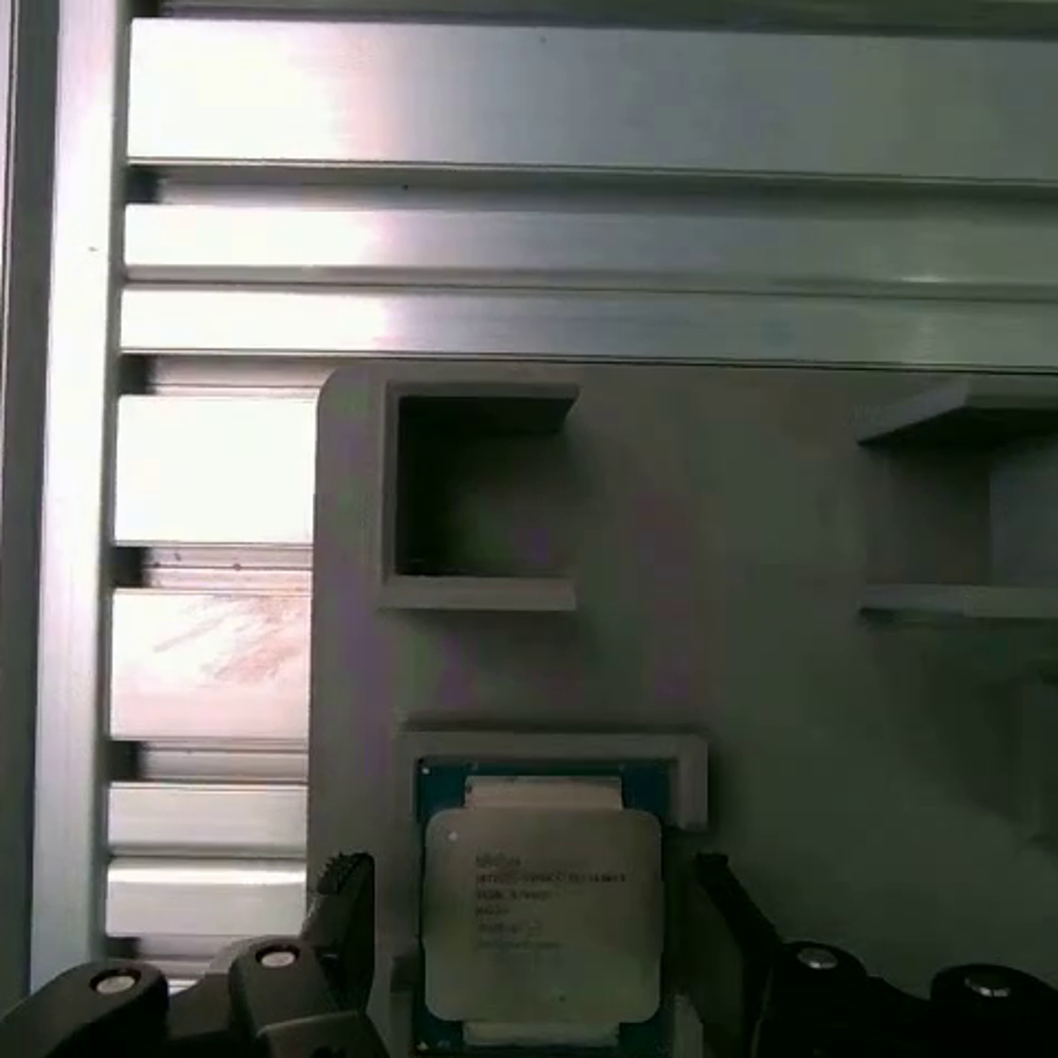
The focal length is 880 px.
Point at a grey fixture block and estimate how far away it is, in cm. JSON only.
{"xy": [1019, 494], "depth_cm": 16.3}
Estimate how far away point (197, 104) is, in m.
0.182
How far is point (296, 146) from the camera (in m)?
0.181
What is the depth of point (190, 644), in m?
0.179
